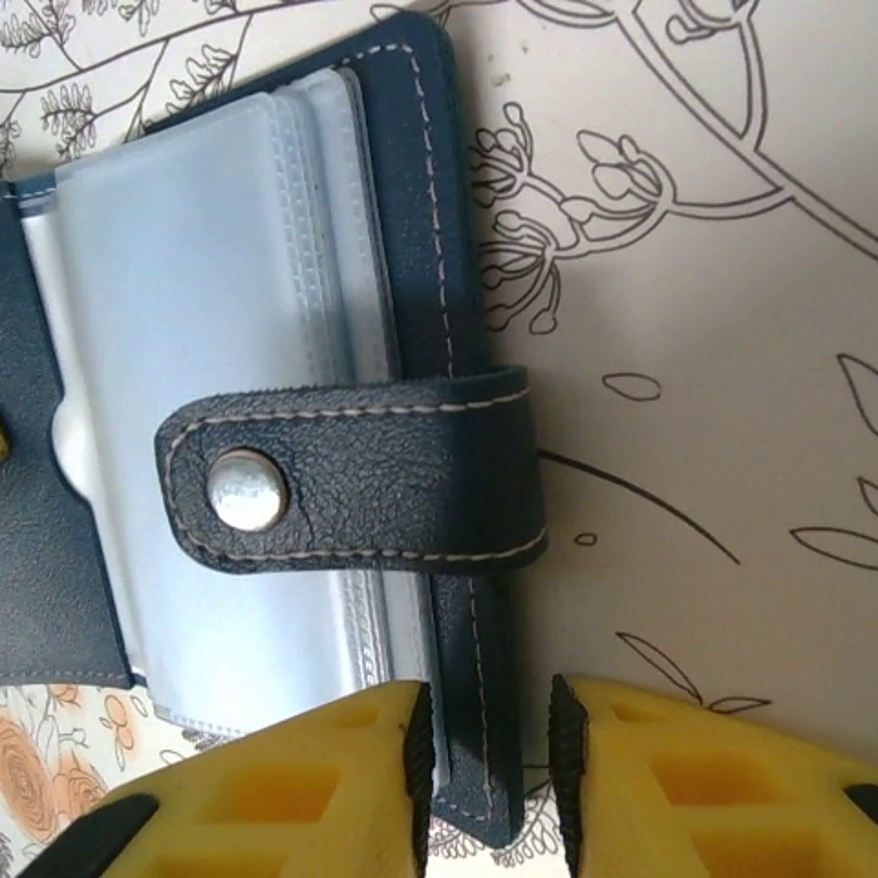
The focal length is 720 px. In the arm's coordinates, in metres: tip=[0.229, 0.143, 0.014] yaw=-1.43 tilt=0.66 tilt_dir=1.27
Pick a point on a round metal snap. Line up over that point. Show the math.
Round metal snap: pixel (246, 483)
Spot straight below the gripper: (497, 710)
Gap right in the image ≈ -0.019 m
Gap up in the image ≈ 0.033 m
Image right, in the arm's axes = (cos(yaw), sin(yaw)) = (cos(-1.43), sin(-1.43)) = (0.140, -0.990)
Image up, in the arm's axes = (-sin(yaw), cos(yaw)) = (0.990, 0.140)
Move = gap right × image right + gap up × image up = -0.019 × (0.140, -0.990) + 0.033 × (0.990, 0.140) = (0.030, 0.023) m
New position = tip + move = (0.229, 0.143) + (0.030, 0.023) = (0.259, 0.166) m
Distance to move = √(0.030² + 0.023²) = 0.038 m
Already lined up (within 0.02 m)? 0.038 ≥ 0.02, so no
